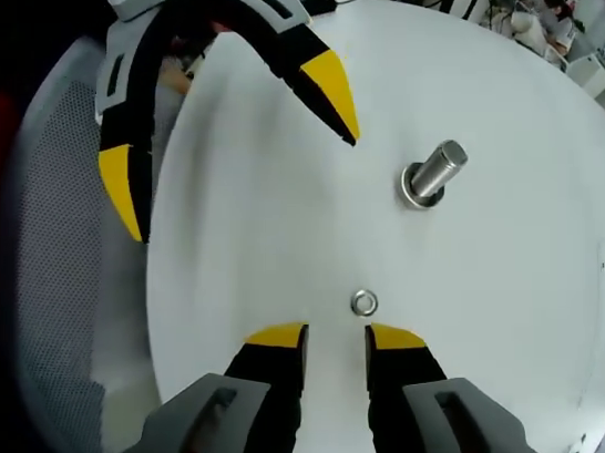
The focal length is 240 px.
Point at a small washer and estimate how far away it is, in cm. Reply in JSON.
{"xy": [363, 301], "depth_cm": 16.0}
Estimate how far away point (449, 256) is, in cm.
16.7
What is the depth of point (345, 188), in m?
0.18
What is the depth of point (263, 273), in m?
0.17
